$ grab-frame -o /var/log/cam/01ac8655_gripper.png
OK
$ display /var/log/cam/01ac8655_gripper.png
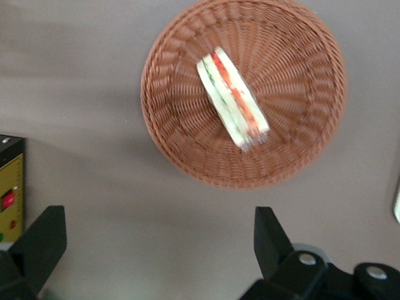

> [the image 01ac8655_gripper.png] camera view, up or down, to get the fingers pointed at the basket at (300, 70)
Up
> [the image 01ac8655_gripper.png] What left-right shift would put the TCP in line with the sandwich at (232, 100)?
7.5 cm right
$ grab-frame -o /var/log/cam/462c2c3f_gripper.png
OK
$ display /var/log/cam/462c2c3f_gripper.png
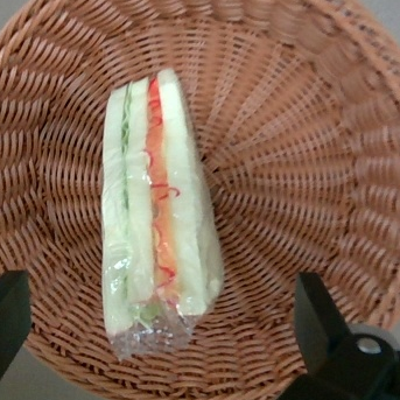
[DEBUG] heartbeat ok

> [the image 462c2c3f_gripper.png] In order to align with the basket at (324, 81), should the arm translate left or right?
Right
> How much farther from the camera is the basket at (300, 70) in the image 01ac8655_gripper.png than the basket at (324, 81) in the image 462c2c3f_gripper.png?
19.9 cm
